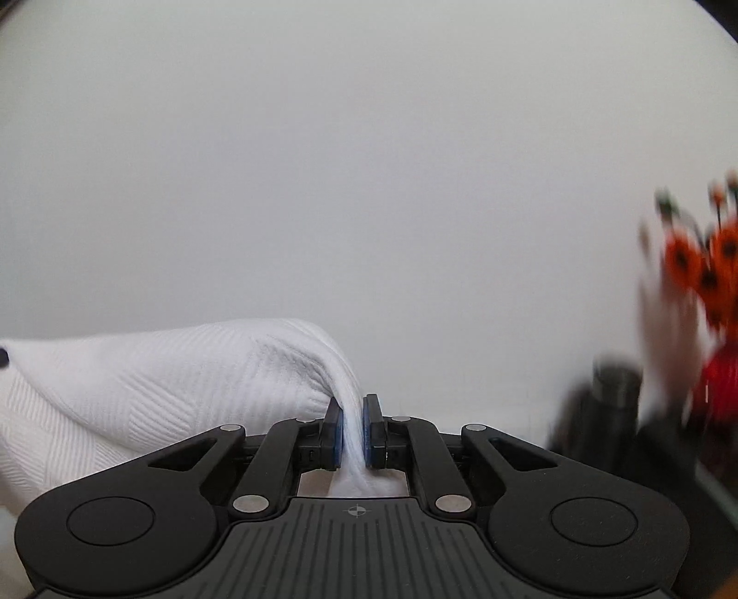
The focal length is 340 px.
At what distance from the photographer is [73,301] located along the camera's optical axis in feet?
1.445

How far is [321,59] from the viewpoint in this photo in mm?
326

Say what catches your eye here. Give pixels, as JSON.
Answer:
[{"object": "red vase", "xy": [720, 383]}]

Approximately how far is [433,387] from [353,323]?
0.129m

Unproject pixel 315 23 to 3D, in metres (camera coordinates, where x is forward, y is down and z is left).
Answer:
(0.311, -0.369, 0.047)

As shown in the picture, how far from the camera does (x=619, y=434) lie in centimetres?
30.8

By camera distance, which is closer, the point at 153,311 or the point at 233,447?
the point at 233,447

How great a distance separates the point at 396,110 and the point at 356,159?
0.250 feet

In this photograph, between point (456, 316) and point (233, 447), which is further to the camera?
point (456, 316)

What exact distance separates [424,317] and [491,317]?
0.273 ft

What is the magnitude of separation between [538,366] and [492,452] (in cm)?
38.7

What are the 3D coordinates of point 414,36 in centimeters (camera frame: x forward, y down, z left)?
(30.8, -34.3, -7.5)

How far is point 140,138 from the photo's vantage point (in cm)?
36.5

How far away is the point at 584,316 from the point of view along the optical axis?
379 millimetres

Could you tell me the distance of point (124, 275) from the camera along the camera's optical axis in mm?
419

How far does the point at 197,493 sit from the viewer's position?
0.184 feet

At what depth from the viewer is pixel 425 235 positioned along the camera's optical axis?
0.374m
